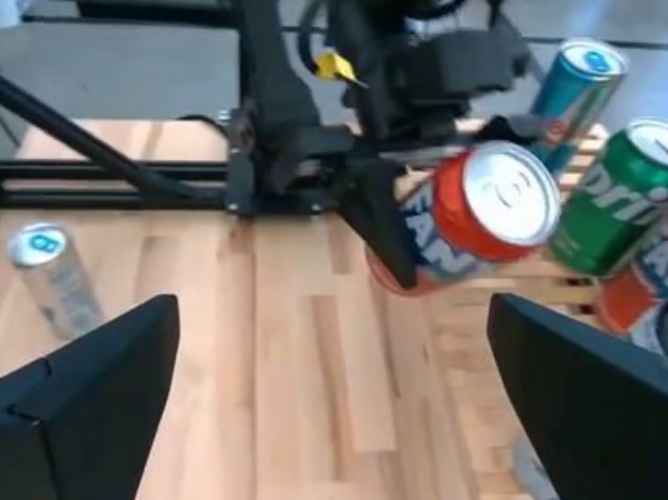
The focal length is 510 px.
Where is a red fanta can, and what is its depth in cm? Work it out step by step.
Position in the image: (481, 211)
Edges: (438, 167), (482, 273)
Span in the image = √((482 − 438)² + (273 − 167)²) = 115 px
Physical span ≈ 6.1 cm
Distance from the camera = focal length × physical span ÷ span in the image = 510 × 6.1 ÷ 115 = 27.1 cm
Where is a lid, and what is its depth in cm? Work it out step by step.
Position in the image: (510, 189)
Edges: (470, 158), (552, 229)
Span in the image = √((552 − 470)² + (229 − 158)²) = 108 px
Physical span ≈ 5.4 cm
Distance from the camera = focal length × physical span ÷ span in the image = 510 × 5.4 ÷ 108 = 25.5 cm
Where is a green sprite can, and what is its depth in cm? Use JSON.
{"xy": [646, 173], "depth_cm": 34.0}
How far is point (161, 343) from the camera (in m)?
0.094
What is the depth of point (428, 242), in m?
0.280
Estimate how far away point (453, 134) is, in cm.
32.5
